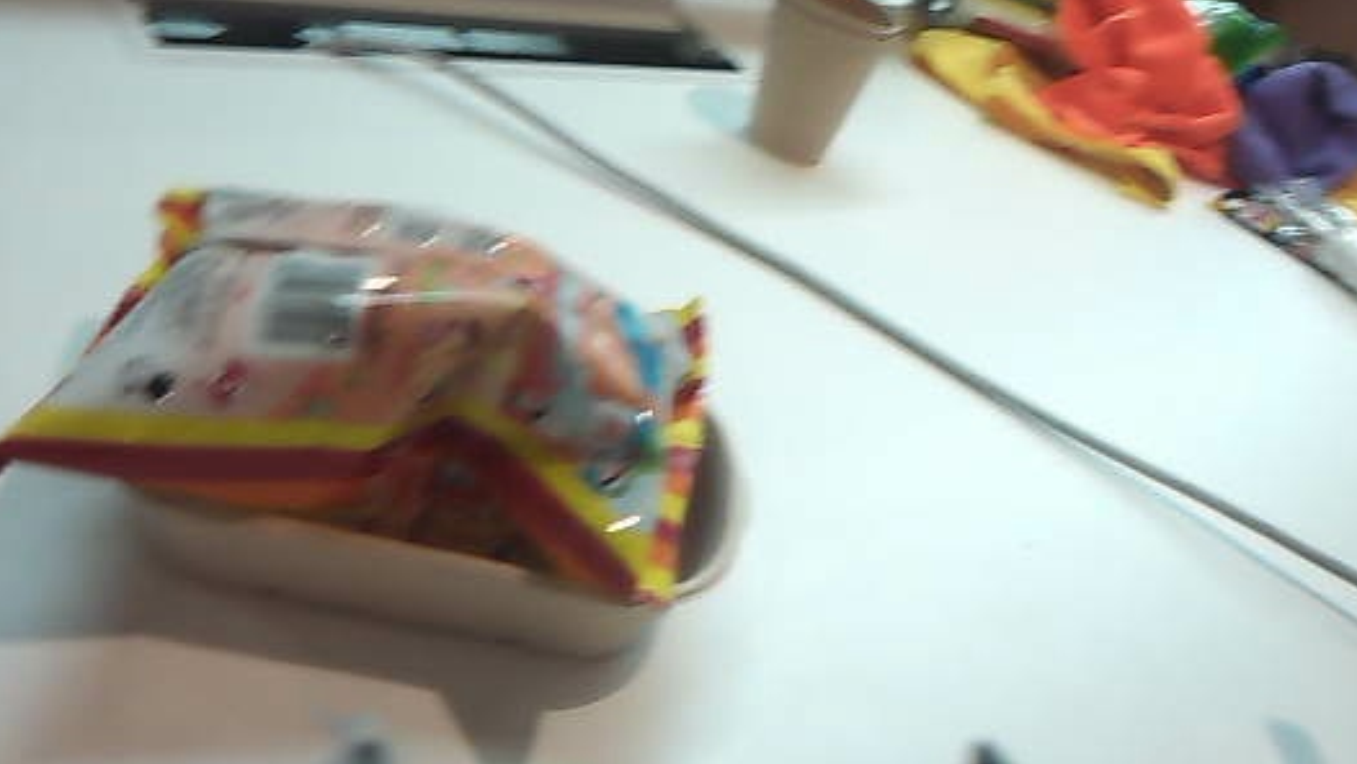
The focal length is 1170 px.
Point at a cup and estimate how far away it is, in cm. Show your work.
Location: (829, 29)
Opposite edges: (766, 41), (856, 97)
Span in pixels = √((856 - 766)² + (97 - 41)²) = 106 px
Real span ≈ 6.3 cm
Depth = focal length · real span / span in pixels = 1170 · 6.3 / 106 = 69.5 cm
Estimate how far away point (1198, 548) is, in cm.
53.5
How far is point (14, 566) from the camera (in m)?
0.325
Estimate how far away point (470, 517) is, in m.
0.338
